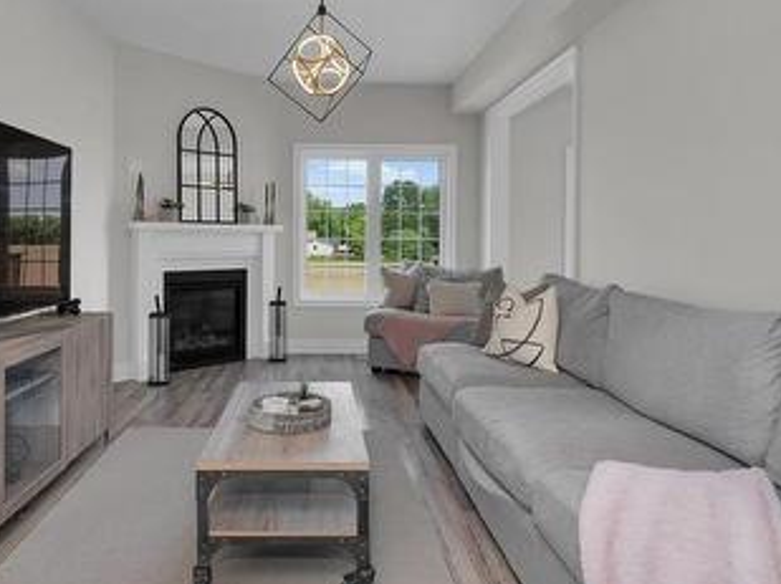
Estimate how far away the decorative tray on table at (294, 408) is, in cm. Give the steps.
Edges: (247, 417), (331, 405)
Physical size ~ 31.5 cm
Apparent size = sqrt((331 - 247)**2 + (417 - 405)**2) = 85 px
Focal length ~ 650 px
Distance from the camera = focal length * physical size / apparent size = 650 * 31.5 / 85 = 240.9 cm
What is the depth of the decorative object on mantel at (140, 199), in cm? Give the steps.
Edges: (140, 171), (139, 221)
Physical size ~ 41.1 cm
Apparent size = sqrt((140 - 139)**2 + (221 - 171)**2) = 50 px
Distance from the camera = focal length * physical size / apparent size = 650 * 41.1 / 50 = 534.3 cm
